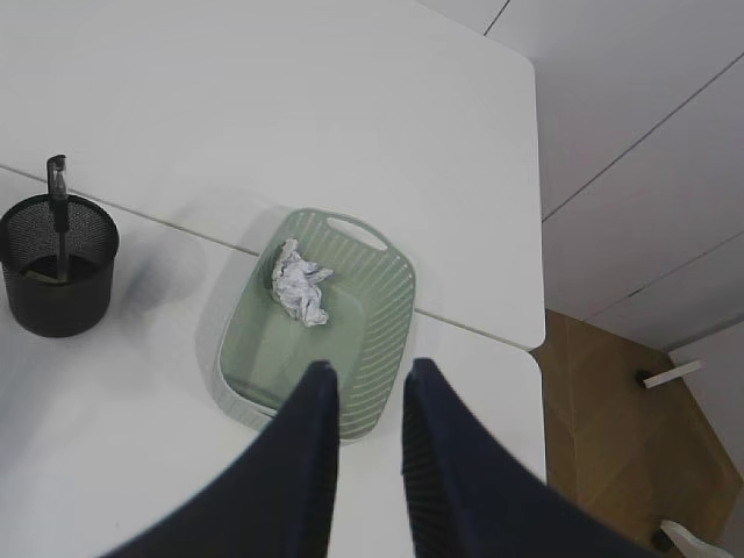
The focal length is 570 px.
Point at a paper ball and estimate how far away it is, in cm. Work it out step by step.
Location: (300, 285)
Edges: (283, 309), (319, 266)
Size in pixels = √((319 − 283)² + (309 − 266)²) = 56 px
Physical size ≈ 5.7 cm
Depth = focal length × physical size ÷ size in pixels = 570 × 5.7 ÷ 56 = 58.0 cm
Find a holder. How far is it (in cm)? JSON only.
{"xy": [57, 262], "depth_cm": 51.5}
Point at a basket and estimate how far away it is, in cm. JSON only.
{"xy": [320, 327], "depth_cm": 60.4}
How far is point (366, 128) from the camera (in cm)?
78.3
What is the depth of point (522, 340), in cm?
70.8
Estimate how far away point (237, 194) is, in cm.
64.7
